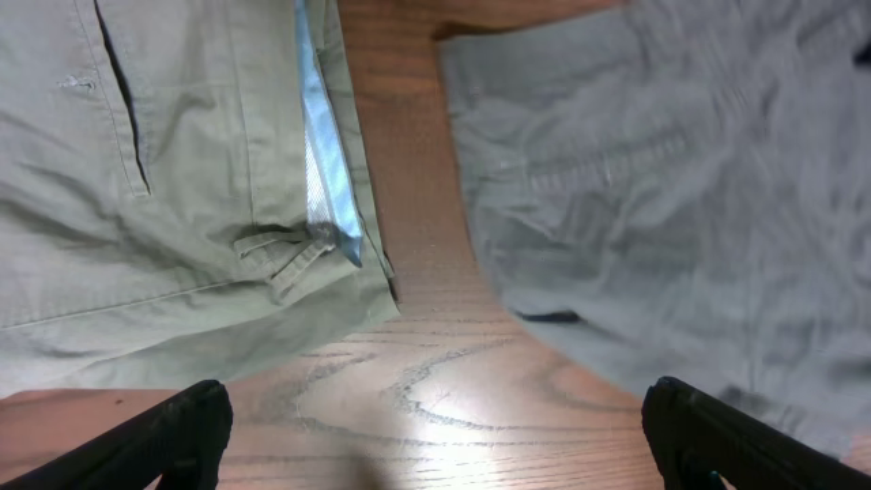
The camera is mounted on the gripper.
Question: Which way is the grey cloth at [660, 117] from the gripper, left or right? Tell me briefly.
Answer: Easy: right.

Question: The grey cloth at [660, 117]: does the gripper go up or down in its camera picture to point straight at it? Tell me briefly.
Answer: Up in the wrist-cam view.

Question: What's the forward offset of the grey cloth at [660, 117] from the fingertips along the tool axis? Tell me briefly.
Answer: Roughly 279 millimetres.

